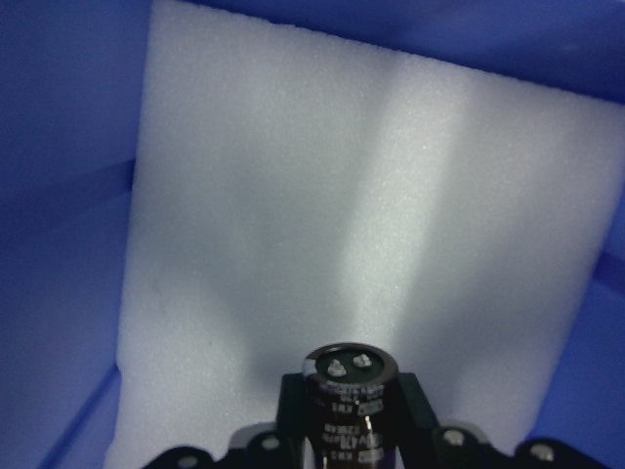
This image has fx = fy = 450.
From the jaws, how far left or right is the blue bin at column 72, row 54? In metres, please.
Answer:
From here, 0.077 metres left.
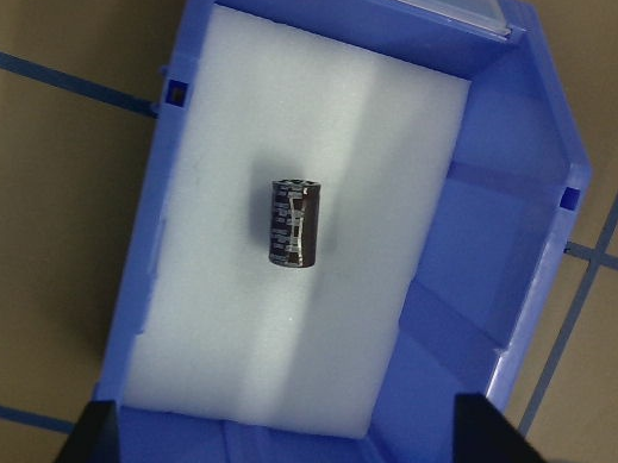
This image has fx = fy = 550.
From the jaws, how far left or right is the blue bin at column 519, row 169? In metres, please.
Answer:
From here, 0.141 metres right.
